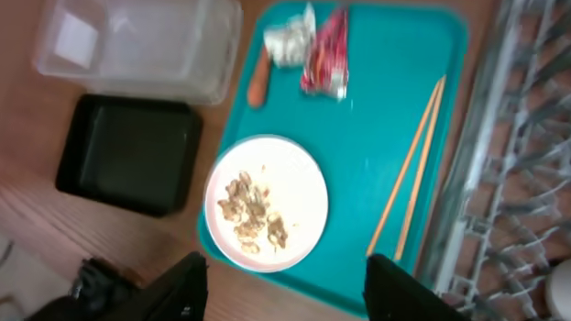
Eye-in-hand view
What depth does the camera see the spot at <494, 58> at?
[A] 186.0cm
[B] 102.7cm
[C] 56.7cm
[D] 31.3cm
[D] 31.3cm
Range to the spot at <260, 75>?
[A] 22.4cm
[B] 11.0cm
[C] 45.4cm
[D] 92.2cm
[C] 45.4cm
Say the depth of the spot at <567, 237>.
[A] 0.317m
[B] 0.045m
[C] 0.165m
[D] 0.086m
[A] 0.317m
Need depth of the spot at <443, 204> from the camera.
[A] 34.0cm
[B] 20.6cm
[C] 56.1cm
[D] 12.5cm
[A] 34.0cm
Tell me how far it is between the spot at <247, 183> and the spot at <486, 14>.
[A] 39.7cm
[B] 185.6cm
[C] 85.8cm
[A] 39.7cm
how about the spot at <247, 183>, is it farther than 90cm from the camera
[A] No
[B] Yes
[A] No
